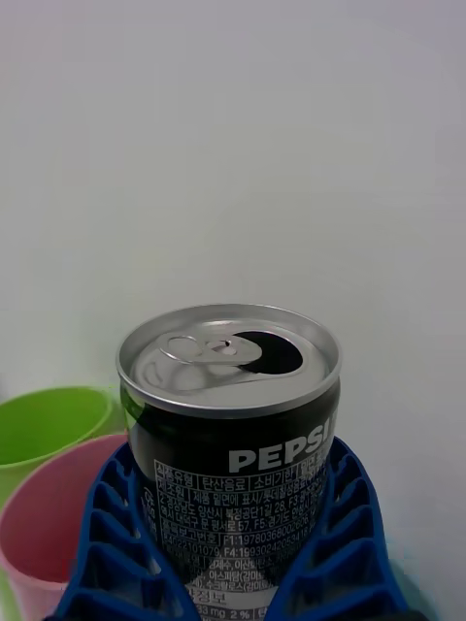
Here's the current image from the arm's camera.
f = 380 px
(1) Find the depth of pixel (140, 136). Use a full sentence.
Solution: The camera is separated from pixel (140, 136) by 36.6 cm.
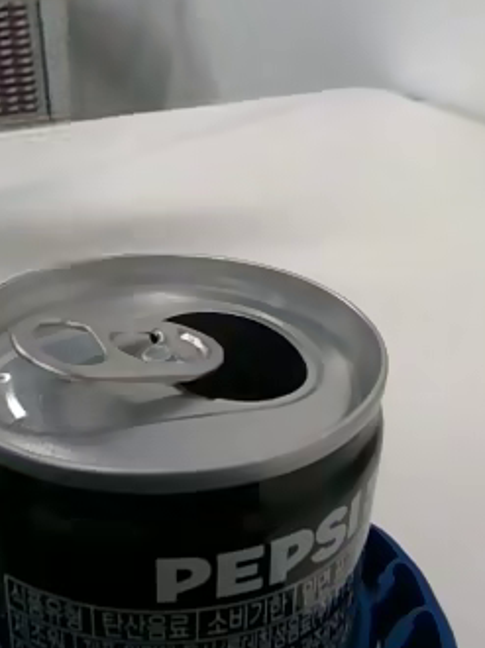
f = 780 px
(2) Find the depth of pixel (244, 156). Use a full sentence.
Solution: The camera is separated from pixel (244, 156) by 68.6 cm.
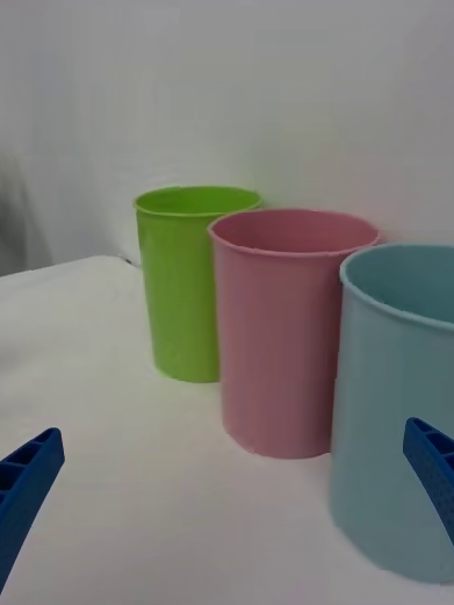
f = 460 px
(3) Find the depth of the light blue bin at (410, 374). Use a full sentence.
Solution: The camera is separated from the light blue bin at (410, 374) by 28.0 cm.
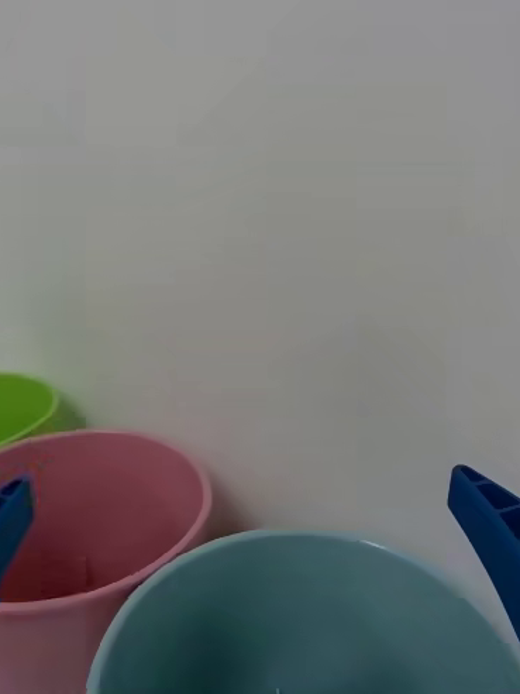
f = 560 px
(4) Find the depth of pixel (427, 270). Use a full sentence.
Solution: The camera is separated from pixel (427, 270) by 34.5 cm.
